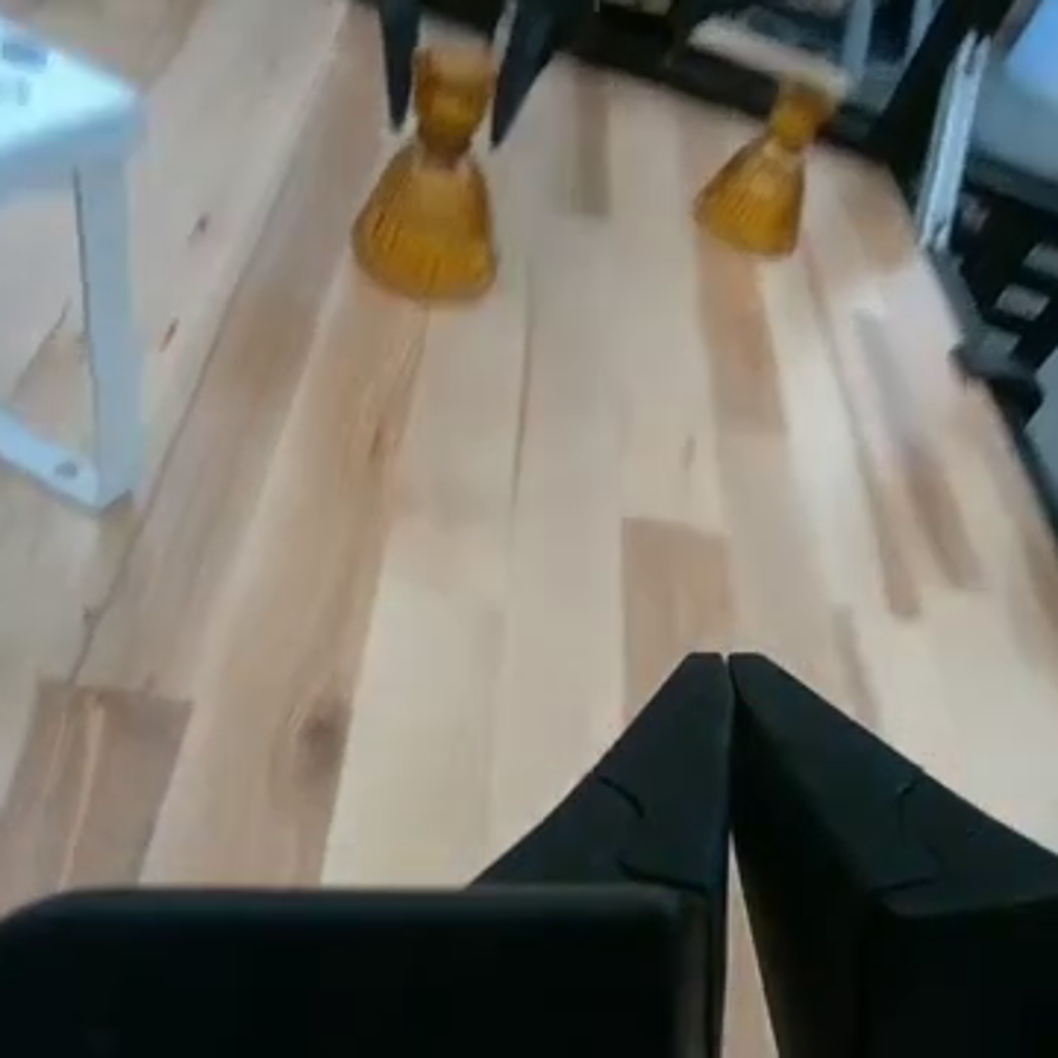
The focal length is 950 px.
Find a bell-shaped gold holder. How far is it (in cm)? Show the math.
Pixel: (750, 195)
Opposite edges: (739, 248), (788, 79)
Span in the image = √((788 - 739)² + (248 - 79)²) = 176 px
Actual span ≈ 9.9 cm
Distance from the camera = focal length × actual span / span in the image = 950 × 9.9 / 176 = 53.4 cm
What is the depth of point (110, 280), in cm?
24.8
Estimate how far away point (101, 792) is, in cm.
25.2
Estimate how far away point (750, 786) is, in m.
0.087
